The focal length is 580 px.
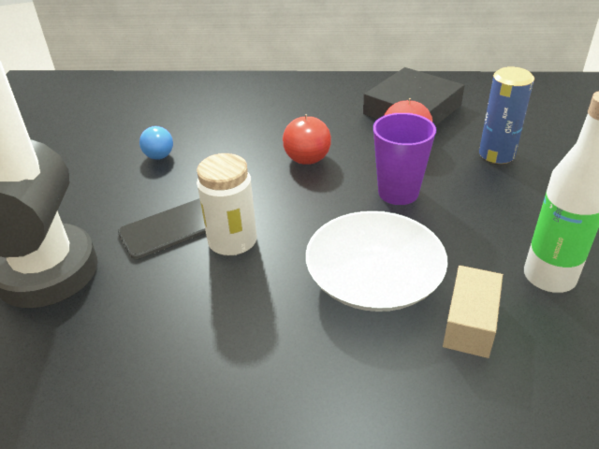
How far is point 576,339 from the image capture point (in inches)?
24.32

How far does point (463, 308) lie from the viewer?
60.0 centimetres

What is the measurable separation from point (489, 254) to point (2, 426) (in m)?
0.568

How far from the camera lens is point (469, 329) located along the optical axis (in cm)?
58.5

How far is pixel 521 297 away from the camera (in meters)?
0.665

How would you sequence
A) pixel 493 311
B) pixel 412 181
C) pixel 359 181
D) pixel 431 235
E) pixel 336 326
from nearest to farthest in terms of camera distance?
1. pixel 493 311
2. pixel 336 326
3. pixel 431 235
4. pixel 412 181
5. pixel 359 181

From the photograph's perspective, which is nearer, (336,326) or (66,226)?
(336,326)

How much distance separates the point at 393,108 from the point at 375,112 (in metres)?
0.098

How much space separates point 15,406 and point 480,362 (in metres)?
0.470

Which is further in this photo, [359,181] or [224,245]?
[359,181]

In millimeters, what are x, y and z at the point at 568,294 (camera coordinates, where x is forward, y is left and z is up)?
(667, -308, -80)

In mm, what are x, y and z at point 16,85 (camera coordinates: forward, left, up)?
(1130, 549, 270)

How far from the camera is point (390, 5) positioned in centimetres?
122.9

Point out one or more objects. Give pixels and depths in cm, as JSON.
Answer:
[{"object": "can", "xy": [505, 114], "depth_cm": 81.3}]

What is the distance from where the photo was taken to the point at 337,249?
72.1cm

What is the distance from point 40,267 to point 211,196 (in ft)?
0.700

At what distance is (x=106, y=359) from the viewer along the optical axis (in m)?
0.618

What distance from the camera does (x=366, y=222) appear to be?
2.415 feet
